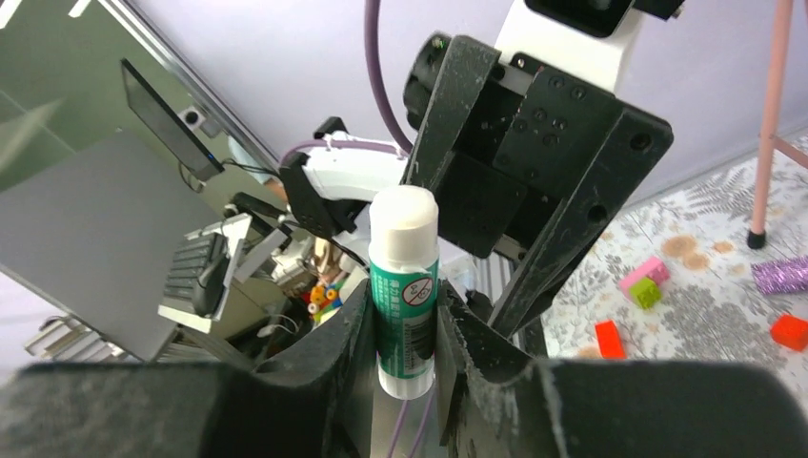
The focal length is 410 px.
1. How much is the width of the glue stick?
Roughly 1.9 cm
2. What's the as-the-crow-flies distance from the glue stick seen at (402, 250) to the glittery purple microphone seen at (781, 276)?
Roughly 55.3 cm
